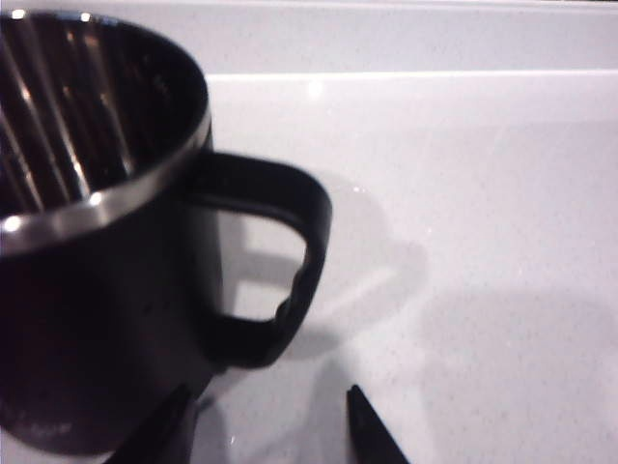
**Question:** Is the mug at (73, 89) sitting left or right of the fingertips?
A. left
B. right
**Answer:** A.

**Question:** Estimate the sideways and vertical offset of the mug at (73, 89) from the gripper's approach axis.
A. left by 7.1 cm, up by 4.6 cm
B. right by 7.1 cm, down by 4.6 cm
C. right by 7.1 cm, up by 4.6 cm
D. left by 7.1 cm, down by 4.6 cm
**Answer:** A.

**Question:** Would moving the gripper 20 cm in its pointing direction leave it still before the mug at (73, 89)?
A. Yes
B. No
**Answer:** B.

